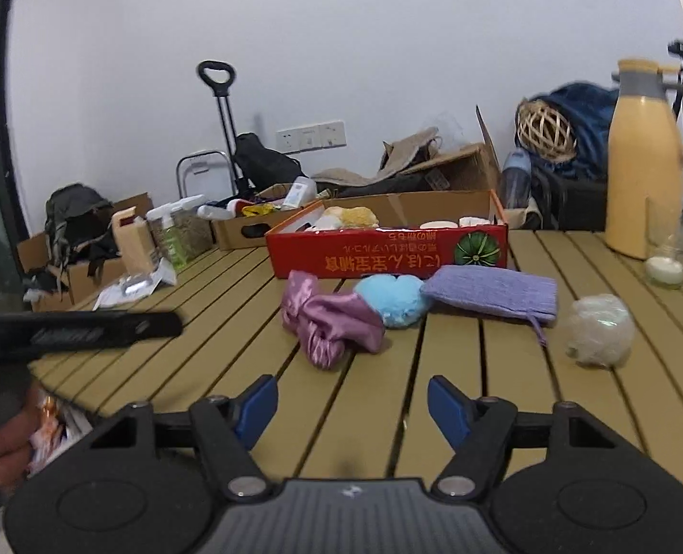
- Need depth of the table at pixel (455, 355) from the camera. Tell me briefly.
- Depth: 29.0 centimeters.
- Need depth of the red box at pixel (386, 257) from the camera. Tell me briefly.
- Depth: 44.3 centimeters.
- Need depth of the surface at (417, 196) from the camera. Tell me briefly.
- Depth: 61.6 centimeters.
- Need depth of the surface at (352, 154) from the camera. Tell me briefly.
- Depth: 117.0 centimeters.
